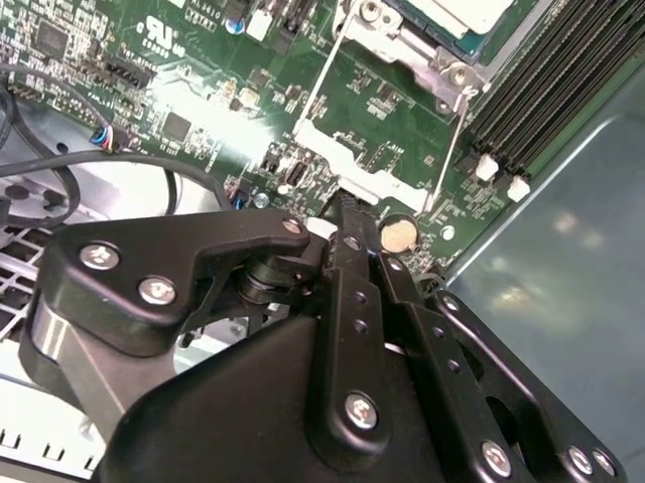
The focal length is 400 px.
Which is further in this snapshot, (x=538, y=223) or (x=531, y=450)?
(x=538, y=223)

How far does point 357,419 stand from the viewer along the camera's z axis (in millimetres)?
61

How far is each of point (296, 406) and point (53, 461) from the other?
0.610 ft

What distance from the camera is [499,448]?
68mm

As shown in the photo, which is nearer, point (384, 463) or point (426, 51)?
point (384, 463)

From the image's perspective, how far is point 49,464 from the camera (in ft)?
0.610

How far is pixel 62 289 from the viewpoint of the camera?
64 millimetres

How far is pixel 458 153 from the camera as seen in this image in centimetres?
19.3

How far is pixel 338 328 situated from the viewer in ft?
0.257

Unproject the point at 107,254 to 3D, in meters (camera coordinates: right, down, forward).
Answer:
(-0.038, 0.003, 0.070)

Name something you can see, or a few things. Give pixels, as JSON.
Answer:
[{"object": "cpu", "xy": [464, 13]}]

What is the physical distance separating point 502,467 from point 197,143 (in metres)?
0.174

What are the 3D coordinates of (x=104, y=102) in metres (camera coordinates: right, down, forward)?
(-0.098, -0.062, 0.179)

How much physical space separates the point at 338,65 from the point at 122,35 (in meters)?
0.091

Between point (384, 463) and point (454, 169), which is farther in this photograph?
point (454, 169)

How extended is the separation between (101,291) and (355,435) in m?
0.045

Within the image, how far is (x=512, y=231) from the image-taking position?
0.200m

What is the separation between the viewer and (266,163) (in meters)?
0.195
